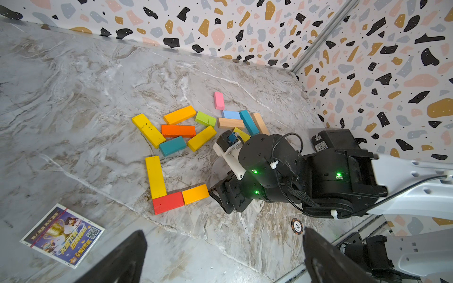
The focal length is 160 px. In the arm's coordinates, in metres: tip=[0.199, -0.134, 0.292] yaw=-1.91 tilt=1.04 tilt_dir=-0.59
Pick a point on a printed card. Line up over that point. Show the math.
Printed card: pixel (62, 235)
Spot straight below the gripper: (168, 243)
Offset right in the image: about -0.170 m
Offset up in the image: about 0.009 m
Image right, in the arm's axes = (cos(yaw), sin(yaw)) = (cos(-1.91), sin(-1.91)) = (-0.333, -0.943)
Image up, in the arm's axes = (-sin(yaw), cos(yaw)) = (0.943, -0.333)
Move = offset right * image right + offset up * image up = -0.170 * (-0.333, -0.943) + 0.009 * (0.943, -0.333) = (0.065, 0.157) m
Target = tip + move = (0.199, -0.134) + (0.065, 0.157) = (0.264, 0.023) m
Length of the move = sqrt(0.065^2 + 0.157^2) = 0.170 m
Already lined up (within 0.02 m)? 0.170 >= 0.02, so no
